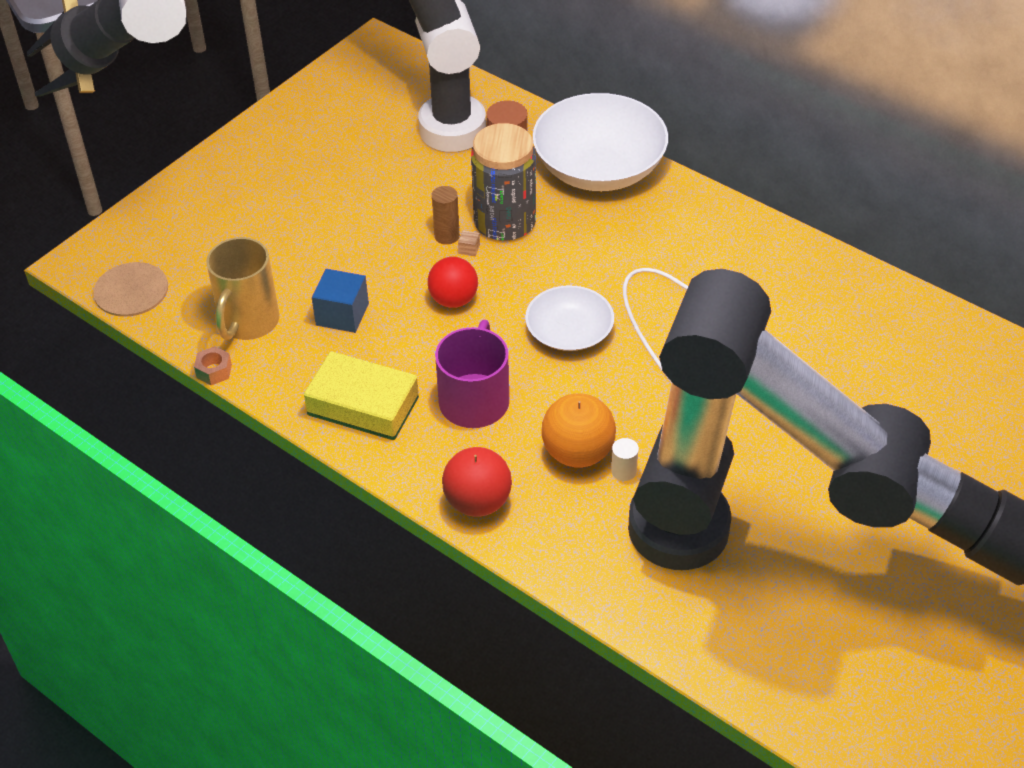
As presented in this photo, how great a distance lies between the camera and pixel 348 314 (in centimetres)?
189.2

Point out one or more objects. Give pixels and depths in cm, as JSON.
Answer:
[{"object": "cylinder", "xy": [624, 459], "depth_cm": 173.1}]

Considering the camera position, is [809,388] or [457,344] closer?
[809,388]

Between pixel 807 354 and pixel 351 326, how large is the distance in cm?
54.7

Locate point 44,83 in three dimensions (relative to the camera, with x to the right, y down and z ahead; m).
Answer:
(-0.998, -0.642, 3.377)

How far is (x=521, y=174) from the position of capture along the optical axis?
6.352 feet

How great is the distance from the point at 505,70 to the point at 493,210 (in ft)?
1.84

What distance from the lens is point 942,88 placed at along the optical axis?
195.7 cm

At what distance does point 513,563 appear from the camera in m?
1.69

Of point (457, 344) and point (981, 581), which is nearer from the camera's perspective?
point (981, 581)

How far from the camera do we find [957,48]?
6.255ft

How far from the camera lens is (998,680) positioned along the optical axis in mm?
1586

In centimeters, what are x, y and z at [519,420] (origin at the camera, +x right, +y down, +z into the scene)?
(0.9, 4.2, 182.0)

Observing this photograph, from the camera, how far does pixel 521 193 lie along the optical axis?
6.427 feet

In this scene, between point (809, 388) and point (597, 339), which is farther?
point (597, 339)

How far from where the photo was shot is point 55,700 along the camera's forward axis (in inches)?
93.22

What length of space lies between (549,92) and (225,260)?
0.73 m

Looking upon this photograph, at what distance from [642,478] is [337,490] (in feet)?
3.66
